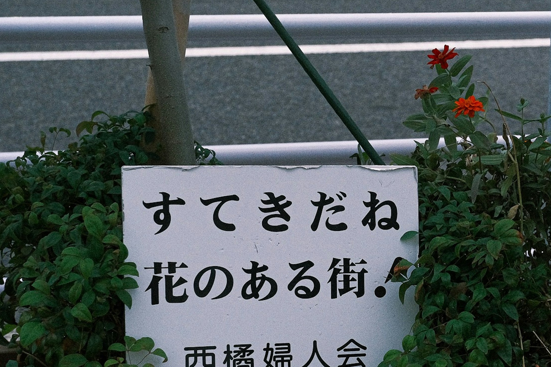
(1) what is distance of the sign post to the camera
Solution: approx. 1.62 m
